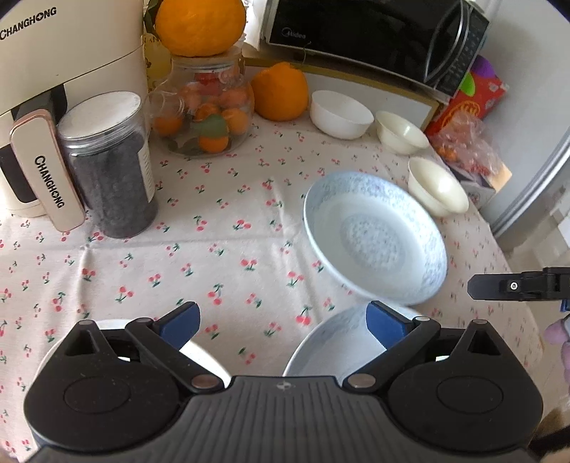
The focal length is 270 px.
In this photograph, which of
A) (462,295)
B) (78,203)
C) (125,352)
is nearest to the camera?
(125,352)

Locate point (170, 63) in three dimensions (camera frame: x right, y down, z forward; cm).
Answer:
(-15.9, -25.1, 28.5)

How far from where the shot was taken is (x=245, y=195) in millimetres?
278

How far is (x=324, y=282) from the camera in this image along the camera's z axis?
9.46 inches

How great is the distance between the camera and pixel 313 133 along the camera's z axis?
392 mm

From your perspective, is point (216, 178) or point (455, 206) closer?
point (216, 178)

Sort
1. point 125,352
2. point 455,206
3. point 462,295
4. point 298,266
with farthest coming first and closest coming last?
point 455,206 → point 462,295 → point 298,266 → point 125,352

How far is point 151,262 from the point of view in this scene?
21.3cm

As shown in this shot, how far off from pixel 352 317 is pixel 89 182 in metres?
0.232

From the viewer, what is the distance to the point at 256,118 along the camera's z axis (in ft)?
1.230

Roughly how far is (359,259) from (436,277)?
0.089 m

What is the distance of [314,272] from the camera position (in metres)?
0.243

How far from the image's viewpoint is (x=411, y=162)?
347 millimetres

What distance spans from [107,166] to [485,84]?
2.895 ft

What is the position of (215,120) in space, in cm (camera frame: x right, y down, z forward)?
(-7.7, -13.9, 27.5)

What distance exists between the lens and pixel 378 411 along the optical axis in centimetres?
4.8

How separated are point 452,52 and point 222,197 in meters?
0.531

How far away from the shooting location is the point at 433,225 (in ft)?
0.934

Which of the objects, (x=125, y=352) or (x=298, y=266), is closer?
(x=125, y=352)

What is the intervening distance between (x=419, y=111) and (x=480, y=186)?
1.100 ft

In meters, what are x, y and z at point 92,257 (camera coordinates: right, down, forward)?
(-0.175, 0.015, 0.197)

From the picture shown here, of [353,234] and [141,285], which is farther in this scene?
[353,234]

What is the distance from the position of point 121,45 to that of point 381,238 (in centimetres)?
33.2
